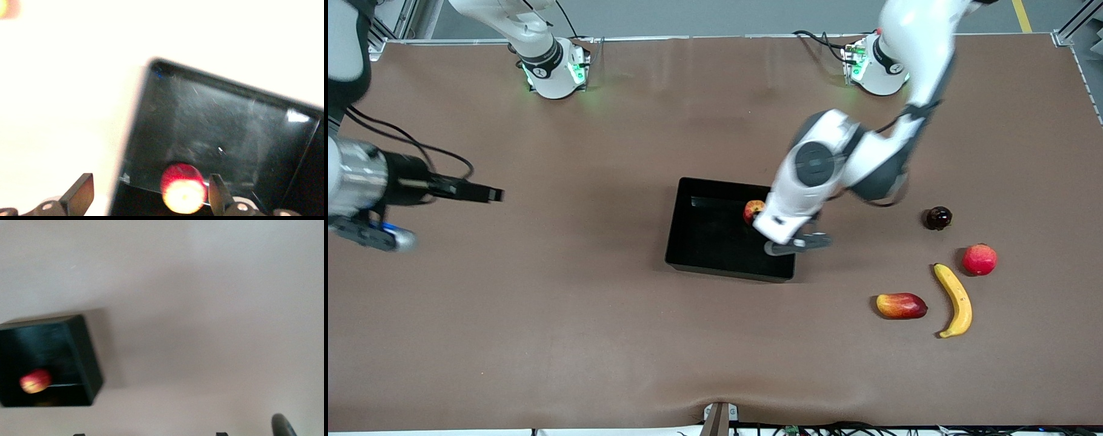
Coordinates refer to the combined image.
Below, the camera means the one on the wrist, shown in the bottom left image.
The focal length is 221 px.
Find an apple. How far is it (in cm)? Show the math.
Location: (35, 381)
Edges: (31, 372), (41, 390)
Apparent span = sqrt((41 - 31)**2 + (390 - 372)**2) = 21 px
Actual span ~ 6.3 cm
Distance from the camera = focal length * actual span / apparent span = 221 * 6.3 / 21 = 66.3 cm
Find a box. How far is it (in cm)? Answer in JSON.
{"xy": [87, 361], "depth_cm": 58.1}
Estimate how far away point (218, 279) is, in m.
0.500
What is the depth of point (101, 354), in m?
0.642
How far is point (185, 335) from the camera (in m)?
0.572
